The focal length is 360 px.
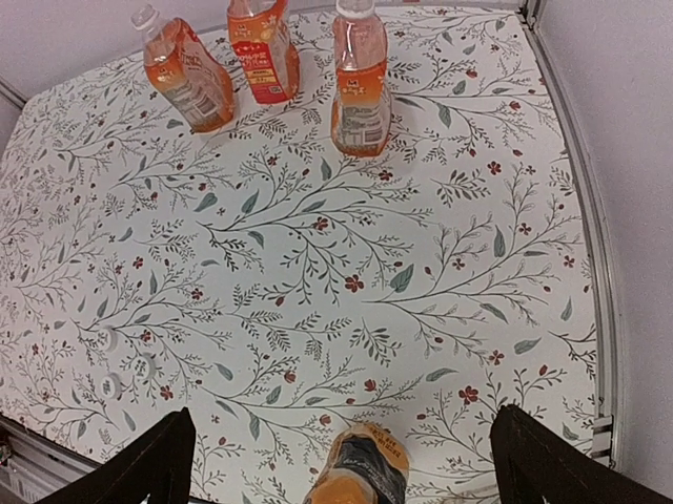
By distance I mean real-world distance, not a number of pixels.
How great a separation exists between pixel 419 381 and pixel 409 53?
42.4cm

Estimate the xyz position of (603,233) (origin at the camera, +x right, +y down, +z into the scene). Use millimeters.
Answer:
(315, -20, 346)

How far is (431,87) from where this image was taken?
0.42m

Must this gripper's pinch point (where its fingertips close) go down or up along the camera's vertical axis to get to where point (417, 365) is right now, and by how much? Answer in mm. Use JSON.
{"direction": "down", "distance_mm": 60}

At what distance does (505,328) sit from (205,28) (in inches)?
26.33

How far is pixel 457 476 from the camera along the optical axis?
29.1 centimetres

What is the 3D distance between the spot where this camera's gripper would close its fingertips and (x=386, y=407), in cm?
25.5

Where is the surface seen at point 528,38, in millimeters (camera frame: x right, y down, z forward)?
(301, -336, 444)

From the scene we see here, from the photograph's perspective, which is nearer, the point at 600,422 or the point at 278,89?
the point at 600,422

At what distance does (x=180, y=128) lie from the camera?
46.8 cm

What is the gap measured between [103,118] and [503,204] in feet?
2.12

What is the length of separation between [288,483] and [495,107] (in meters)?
0.50

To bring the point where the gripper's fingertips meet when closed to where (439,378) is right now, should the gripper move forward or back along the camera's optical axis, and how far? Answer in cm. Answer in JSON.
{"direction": "forward", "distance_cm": 23.0}

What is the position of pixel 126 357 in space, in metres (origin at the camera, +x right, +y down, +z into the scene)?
(-0.263, 0.133, 0.379)

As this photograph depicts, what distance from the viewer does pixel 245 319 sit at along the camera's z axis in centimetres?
37.0

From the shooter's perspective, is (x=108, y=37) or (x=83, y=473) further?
(x=108, y=37)

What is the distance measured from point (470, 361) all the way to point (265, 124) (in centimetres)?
37.3

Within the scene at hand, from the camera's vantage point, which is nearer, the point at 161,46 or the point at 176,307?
the point at 161,46

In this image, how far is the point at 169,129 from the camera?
471mm

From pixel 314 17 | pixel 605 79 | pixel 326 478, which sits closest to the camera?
pixel 326 478

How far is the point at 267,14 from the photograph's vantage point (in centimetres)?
31.4

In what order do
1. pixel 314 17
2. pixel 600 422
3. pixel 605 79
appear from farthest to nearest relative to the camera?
1. pixel 314 17
2. pixel 605 79
3. pixel 600 422

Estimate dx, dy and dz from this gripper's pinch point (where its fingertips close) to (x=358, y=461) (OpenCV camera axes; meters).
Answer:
(0.011, 0.082, 0.107)

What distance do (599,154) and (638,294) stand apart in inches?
7.50

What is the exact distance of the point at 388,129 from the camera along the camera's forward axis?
0.37 meters

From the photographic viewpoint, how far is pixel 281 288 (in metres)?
0.37

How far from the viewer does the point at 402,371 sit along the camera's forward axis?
1.088 feet
